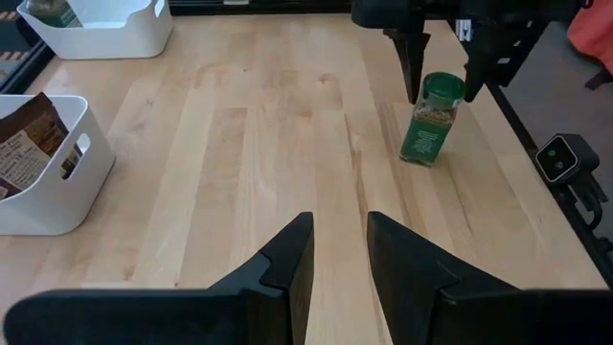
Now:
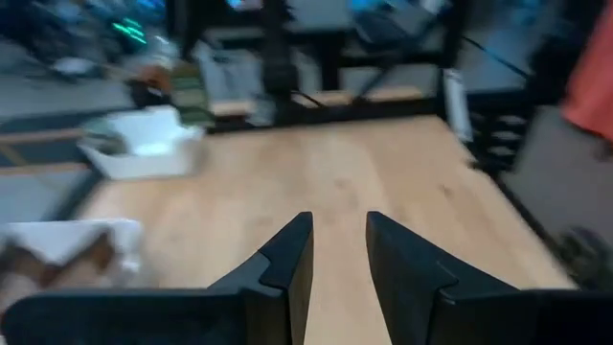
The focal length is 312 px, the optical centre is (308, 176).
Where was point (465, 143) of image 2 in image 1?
[464, 43]
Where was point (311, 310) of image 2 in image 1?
[284, 202]
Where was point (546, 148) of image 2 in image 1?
[536, 74]
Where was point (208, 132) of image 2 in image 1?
[174, 12]
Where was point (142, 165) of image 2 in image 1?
[93, 41]
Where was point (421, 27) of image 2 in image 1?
out of view
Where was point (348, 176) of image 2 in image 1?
[333, 71]
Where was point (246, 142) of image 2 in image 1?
[220, 26]
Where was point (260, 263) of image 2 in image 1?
on the gripper
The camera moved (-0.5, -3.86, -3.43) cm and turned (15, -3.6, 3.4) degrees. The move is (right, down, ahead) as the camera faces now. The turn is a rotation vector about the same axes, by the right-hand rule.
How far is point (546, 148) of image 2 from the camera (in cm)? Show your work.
Same point in image 1: (536, 74)
Lens distortion: small
Without the rotation = (536, 74) rotated by (-15, 3.6, -3.4) degrees = (550, 143)
Parallax in y = 143 - 148 = -5 px, too small to triangulate
Estimated depth ≈ 199.2 cm
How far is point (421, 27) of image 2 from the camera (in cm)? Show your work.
Same point in image 1: out of view, so can't triangulate
Estimated depth ≈ 63.0 cm
